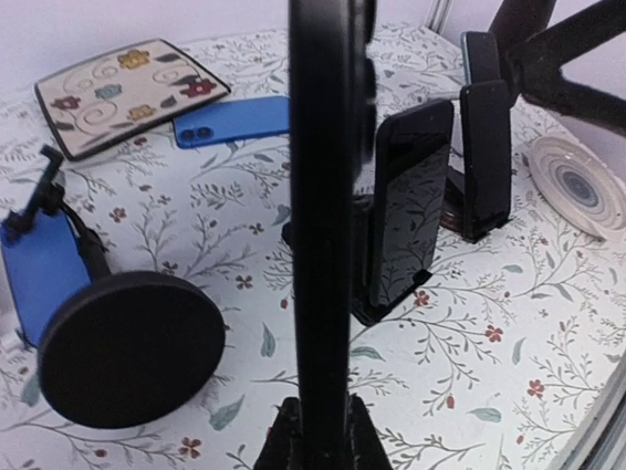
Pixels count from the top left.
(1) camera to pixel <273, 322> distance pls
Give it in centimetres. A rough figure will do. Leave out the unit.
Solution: 28
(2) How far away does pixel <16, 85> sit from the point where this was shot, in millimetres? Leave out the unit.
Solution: 409
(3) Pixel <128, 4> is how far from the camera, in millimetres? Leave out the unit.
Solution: 434
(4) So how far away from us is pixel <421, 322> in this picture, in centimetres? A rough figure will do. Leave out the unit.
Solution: 29
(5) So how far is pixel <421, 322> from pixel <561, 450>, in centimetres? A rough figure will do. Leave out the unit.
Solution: 17
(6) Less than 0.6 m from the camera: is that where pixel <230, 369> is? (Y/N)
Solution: Y.
